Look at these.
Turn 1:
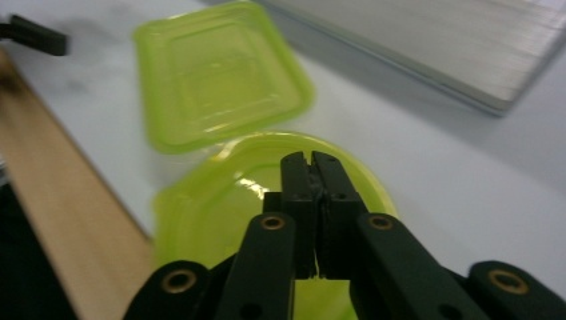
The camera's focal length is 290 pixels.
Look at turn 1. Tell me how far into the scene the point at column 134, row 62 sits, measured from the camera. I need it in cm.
29.8 cm
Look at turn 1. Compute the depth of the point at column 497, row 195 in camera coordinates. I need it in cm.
19.3 cm
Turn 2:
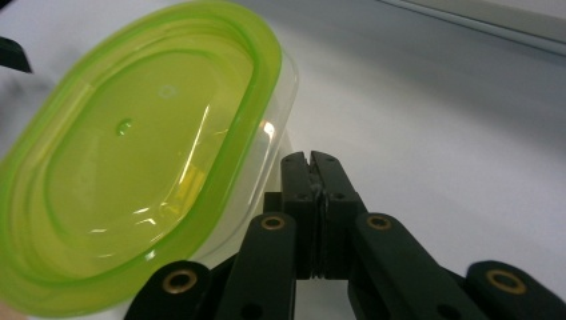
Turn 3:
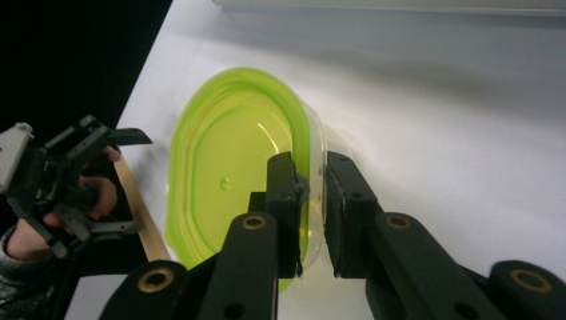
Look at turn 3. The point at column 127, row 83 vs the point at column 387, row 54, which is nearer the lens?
the point at column 387, row 54
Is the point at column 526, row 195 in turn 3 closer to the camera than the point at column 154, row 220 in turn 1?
yes
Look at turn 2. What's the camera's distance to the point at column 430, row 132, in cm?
12.3 cm
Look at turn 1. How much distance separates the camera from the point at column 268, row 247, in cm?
6.2 cm
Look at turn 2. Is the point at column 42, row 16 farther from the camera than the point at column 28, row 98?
yes
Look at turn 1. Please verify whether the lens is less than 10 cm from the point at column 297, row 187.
yes
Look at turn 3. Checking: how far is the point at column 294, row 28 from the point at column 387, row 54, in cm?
9.5 cm
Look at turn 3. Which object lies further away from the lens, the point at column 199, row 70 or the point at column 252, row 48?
the point at column 199, row 70
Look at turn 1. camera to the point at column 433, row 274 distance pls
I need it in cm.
5.3 cm
